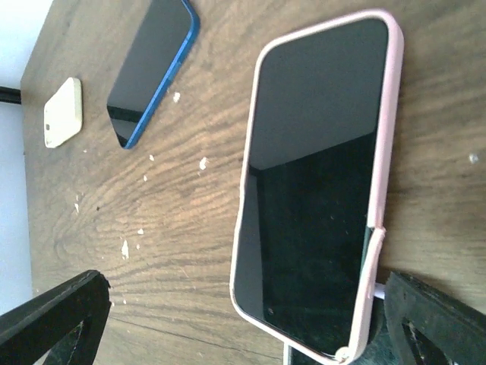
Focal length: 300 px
If a hook dragged the pink case near x=351, y=350 horizontally until it reached the nearer side edge of the picture, would it move right or left?
(A) right
(B) left
Answer: (A)
Measuring x from the photo's centre, increasing to the right, is the pink case near x=351, y=350's horizontal error negative or positive?
(A) positive
(B) negative
Answer: (A)
